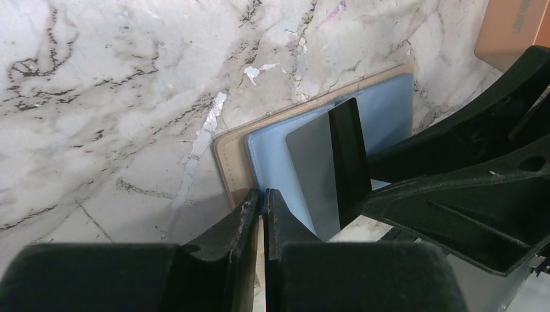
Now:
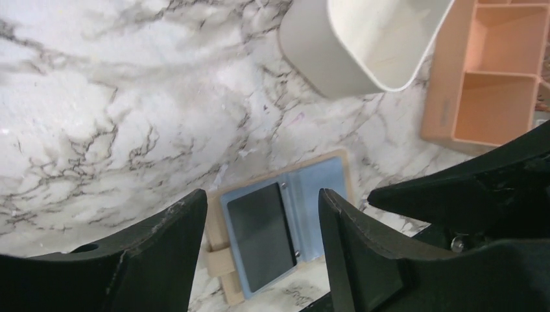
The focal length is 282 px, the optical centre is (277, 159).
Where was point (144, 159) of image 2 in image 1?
[52, 85]
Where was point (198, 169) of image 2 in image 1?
[172, 103]
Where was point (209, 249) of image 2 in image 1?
hidden
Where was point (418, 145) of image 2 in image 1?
[470, 63]
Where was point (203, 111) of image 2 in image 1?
out of view
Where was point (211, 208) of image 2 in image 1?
[202, 173]
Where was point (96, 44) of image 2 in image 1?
out of view
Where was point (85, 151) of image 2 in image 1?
out of view
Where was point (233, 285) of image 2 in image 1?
hidden
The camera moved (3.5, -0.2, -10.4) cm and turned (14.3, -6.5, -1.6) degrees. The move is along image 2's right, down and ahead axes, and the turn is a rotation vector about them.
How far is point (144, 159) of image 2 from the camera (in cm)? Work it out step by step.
Same point in image 1: (52, 85)
Lens distortion: small
With the camera's turn undone = (52, 85) rotated by (-14.3, 6.5, 1.6) degrees = (107, 155)
Parallax in x = 107 − 144 = -37 px
Pixels from centre = 107 − 277 = -170 px
Depth = (focal length × move right − pixels from centre × move ahead) / parallax = (282 × 3.5 − (-170) × (-10.4)) / (-37) = (987 − 1768) / (-37) = -781 / (-37) = 21.1 cm
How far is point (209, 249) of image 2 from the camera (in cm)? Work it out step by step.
Same point in image 1: hidden, so can't triangulate
Estimated depth ≈ 23.9 cm
